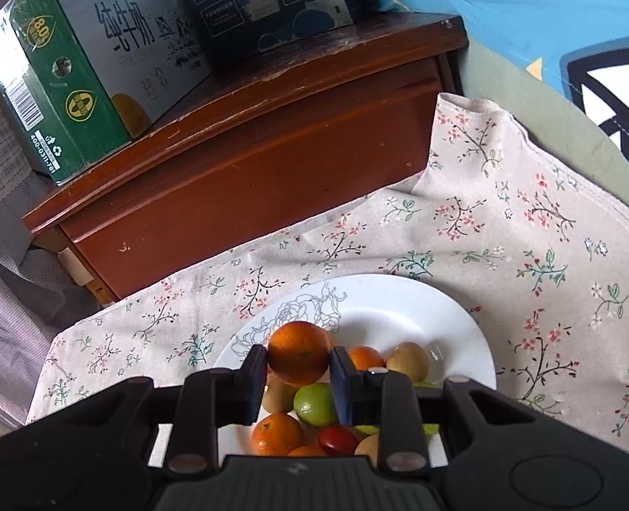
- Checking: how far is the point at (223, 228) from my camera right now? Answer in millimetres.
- 374 millimetres
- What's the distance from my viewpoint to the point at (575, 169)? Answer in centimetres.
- 19.1 centimetres
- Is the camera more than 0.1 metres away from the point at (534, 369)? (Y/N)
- Y
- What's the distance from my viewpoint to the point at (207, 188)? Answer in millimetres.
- 342 millimetres
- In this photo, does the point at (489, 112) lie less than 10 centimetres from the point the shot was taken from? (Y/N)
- N
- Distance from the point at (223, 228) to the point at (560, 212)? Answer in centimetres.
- 30.7 centimetres
